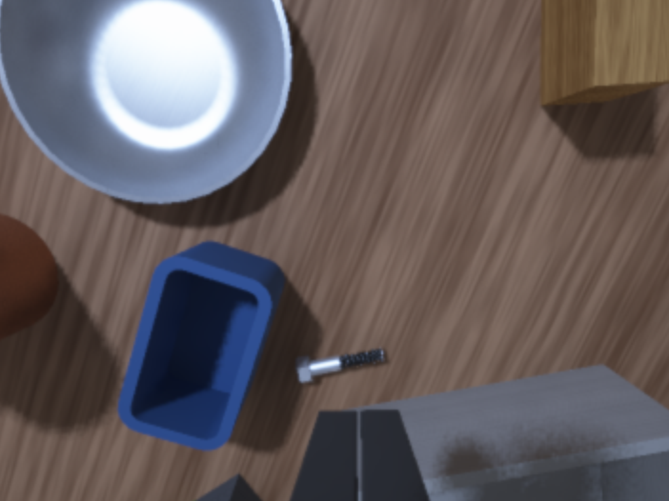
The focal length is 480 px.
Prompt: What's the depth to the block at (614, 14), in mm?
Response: 220 mm

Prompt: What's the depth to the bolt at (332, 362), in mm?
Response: 297 mm

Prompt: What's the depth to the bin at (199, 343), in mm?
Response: 305 mm

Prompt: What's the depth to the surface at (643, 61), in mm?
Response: 223 mm

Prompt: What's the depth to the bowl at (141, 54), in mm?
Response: 281 mm

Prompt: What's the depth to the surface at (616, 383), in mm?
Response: 280 mm

